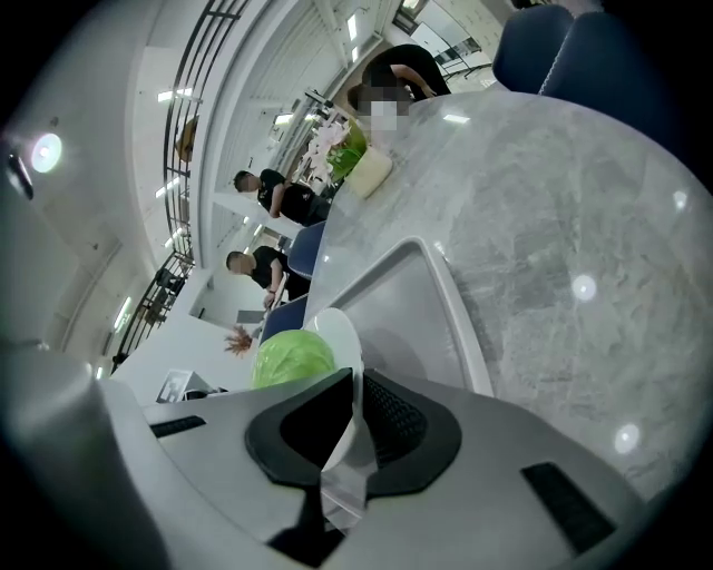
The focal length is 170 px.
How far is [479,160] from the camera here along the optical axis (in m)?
0.156

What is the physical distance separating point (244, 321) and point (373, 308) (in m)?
1.508

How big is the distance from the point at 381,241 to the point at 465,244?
6.06 inches

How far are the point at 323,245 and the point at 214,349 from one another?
277.2 cm

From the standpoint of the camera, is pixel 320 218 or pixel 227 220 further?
pixel 227 220

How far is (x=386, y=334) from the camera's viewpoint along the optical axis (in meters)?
0.185

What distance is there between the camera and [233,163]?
2432 millimetres

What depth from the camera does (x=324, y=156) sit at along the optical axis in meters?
0.308

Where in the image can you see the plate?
[340,335]

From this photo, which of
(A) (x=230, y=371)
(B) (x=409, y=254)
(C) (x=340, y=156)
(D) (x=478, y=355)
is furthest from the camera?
(A) (x=230, y=371)

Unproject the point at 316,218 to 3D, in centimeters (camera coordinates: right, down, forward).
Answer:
(-41.3, -72.4, 158.9)

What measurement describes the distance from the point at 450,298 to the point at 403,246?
8.7 centimetres

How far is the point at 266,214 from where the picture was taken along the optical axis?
258.4 centimetres

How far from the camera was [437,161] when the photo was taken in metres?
0.225

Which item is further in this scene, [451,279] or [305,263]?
[305,263]

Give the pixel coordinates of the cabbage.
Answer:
[292, 360]

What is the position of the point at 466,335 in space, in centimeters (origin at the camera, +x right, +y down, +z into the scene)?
(7.6, 3.1, 10.4)

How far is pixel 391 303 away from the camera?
193 millimetres

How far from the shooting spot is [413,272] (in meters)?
0.178
